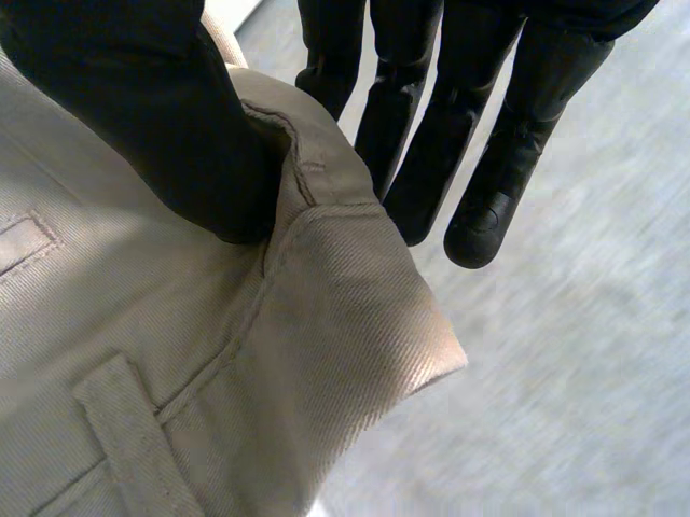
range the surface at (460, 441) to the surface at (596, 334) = 0.249 m
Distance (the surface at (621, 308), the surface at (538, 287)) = 0.109 m
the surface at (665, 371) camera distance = 0.554 m
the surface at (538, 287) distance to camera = 0.626 m
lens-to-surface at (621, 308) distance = 0.582 m
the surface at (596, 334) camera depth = 0.589 m
